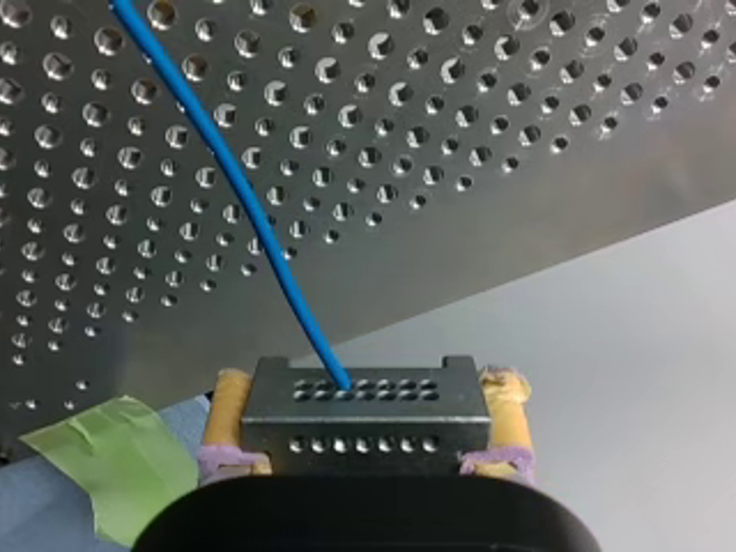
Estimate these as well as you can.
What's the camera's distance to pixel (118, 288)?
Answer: about 30.1 cm
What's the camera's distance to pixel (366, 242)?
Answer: about 30.2 cm
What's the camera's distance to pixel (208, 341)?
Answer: about 33.2 cm
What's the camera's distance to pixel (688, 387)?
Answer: about 70.2 cm
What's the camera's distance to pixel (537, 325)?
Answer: about 76.3 cm
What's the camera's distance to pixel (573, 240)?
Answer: about 31.9 cm
